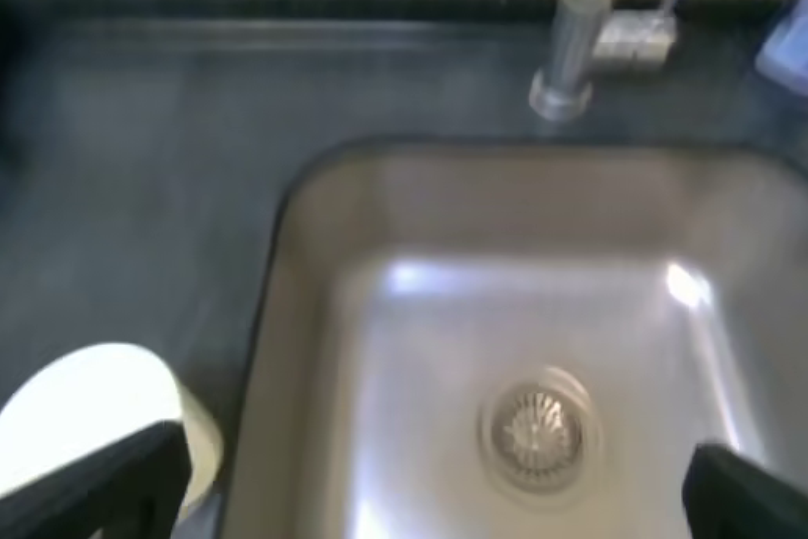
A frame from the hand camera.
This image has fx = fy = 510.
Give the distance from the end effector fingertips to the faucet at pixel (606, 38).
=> Approximately 37.6 cm
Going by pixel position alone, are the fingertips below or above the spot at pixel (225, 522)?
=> Above
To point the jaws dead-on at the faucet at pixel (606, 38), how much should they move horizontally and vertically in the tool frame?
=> 12.0 cm right; 5.4 cm up
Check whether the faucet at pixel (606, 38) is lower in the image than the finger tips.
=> No
